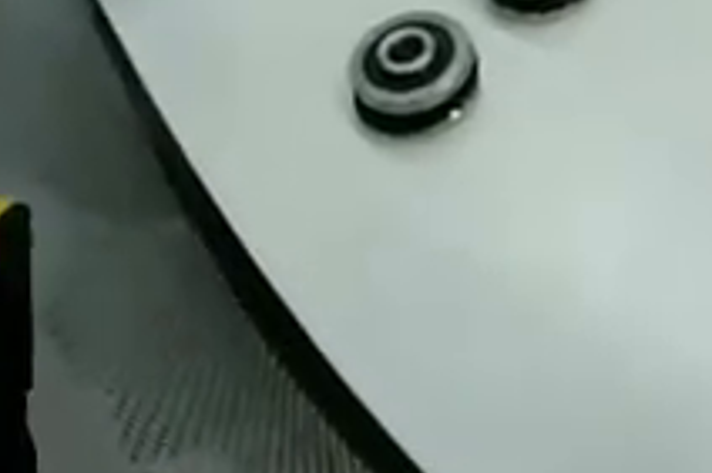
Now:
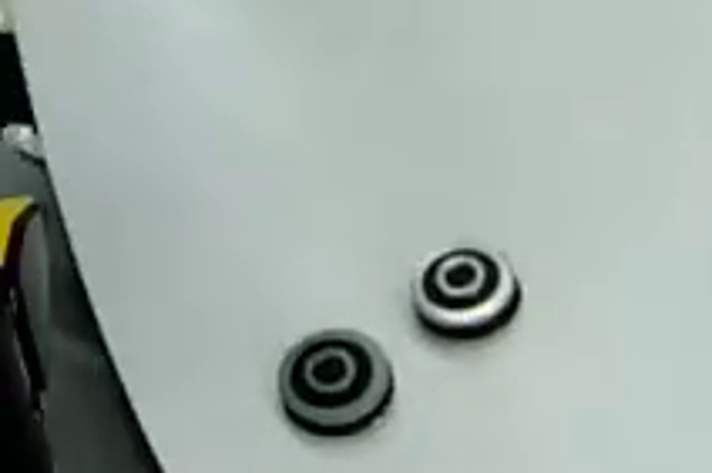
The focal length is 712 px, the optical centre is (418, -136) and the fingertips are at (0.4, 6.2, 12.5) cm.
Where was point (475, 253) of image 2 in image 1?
out of view
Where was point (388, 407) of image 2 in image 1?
[472, 89]
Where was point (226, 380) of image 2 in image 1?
[288, 102]
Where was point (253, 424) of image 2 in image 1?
[322, 141]
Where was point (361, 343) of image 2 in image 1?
[436, 22]
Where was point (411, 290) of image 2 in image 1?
out of view
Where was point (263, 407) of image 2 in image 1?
[333, 112]
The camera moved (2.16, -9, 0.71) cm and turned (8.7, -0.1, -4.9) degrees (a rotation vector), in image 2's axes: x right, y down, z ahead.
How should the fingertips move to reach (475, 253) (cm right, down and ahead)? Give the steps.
Match in image 1: out of view, so can't triangulate
Depth ≈ 25.7 cm
Right of the camera ≈ 2.3 cm
Down from the camera ≈ 15.7 cm
Offset = (right, down, depth) - fingertips = (2.3, 15.7, 25.7) - (0.4, 6.2, 12.5) = (1.9, 9.5, 13.2) cm
Between the fingers? no
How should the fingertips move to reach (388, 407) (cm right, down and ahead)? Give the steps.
Match in image 1: (472, 89)
Lens distortion: too large to triangulate
Depth ≈ 20.9 cm
Right of the camera ≈ -1.1 cm
Down from the camera ≈ 20.3 cm
Offset = (right, down, depth) - fingertips = (-1.1, 20.3, 20.9) - (0.4, 6.2, 12.5) = (-1.5, 14.1, 8.4) cm
Between the fingers? no
